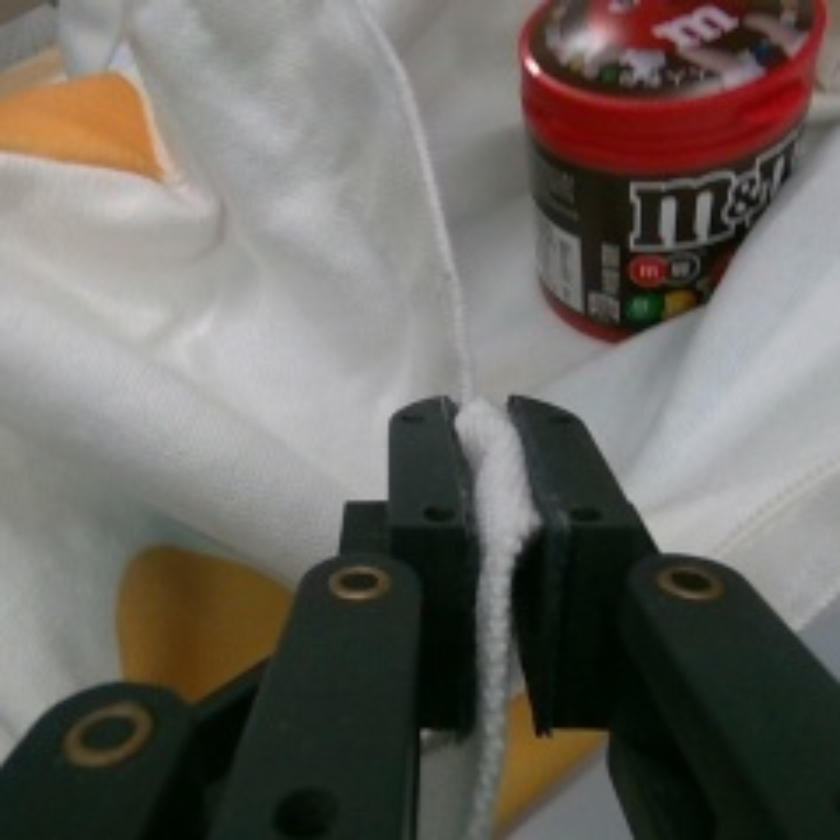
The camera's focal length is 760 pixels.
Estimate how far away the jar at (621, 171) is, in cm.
16.7
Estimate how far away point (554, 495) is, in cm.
8.3
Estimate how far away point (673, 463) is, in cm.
12.8
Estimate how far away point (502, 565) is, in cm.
8.5
